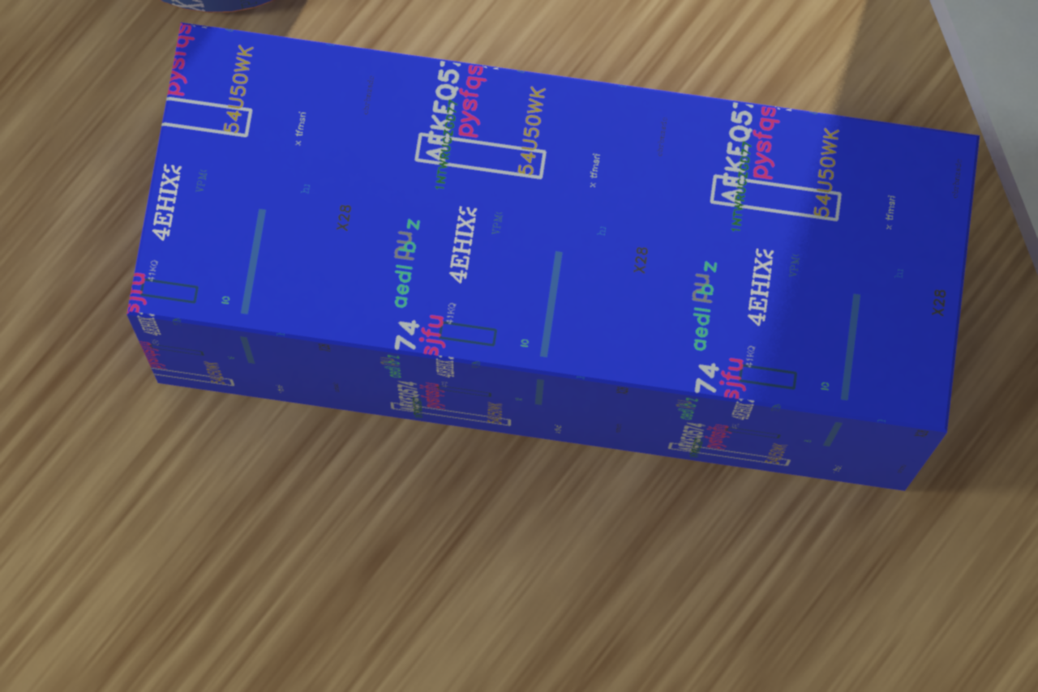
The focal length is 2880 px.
- pixel column 649, row 109 ↔ the box at column 555, row 257 distance: 0.05m
- pixel column 610, row 672 ↔ pixel column 972, row 608 distance: 0.10m
- pixel column 261, row 309 ↔ pixel column 589, row 36 distance: 0.15m
- pixel column 965, row 218 ↔ pixel column 650, row 91 distance: 0.08m
- estimated depth of the box at column 555, row 257: 0.71m
